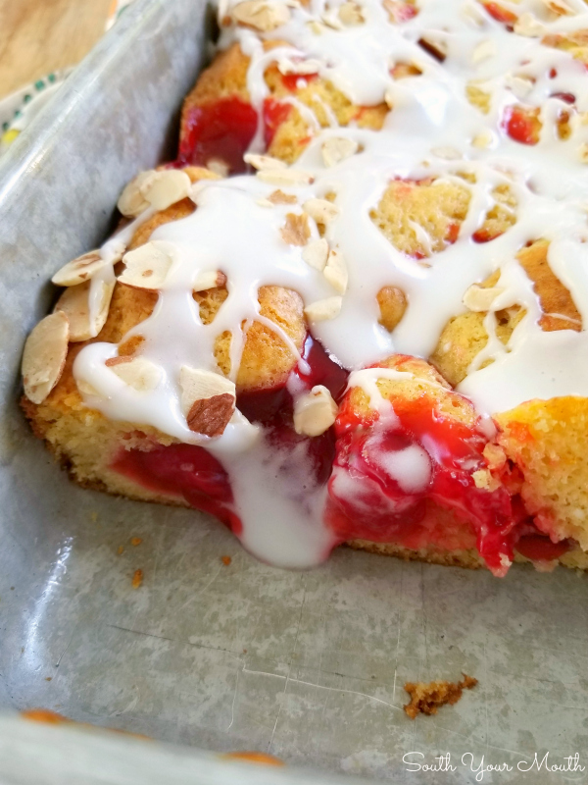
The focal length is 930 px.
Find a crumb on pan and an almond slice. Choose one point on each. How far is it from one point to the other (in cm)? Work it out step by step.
Crumb on pan: at (434, 695), depth ≈ 15.1 cm
Almond slice: at (45, 356), depth ≈ 15.5 cm
Difference across the image ≈ 8.4 cm
Depth difference = 15.5 − 15.1 = 0.4 cm
Straight-line distance = √(difference across the image² + depth difference²) = √(8.4² + 0.4²) = 8.4 cm
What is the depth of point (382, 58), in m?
0.192
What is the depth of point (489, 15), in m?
0.201
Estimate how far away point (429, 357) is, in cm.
16.0
